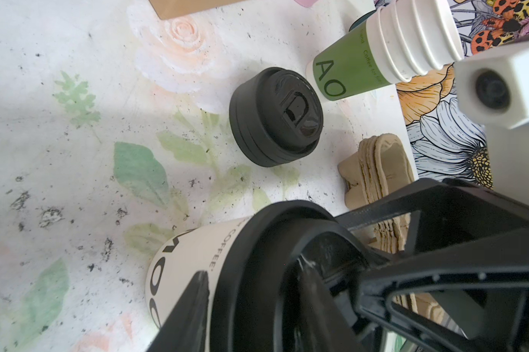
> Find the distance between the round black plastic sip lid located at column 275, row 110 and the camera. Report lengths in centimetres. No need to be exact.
22 cm
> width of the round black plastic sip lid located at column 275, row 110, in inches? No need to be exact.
4 in
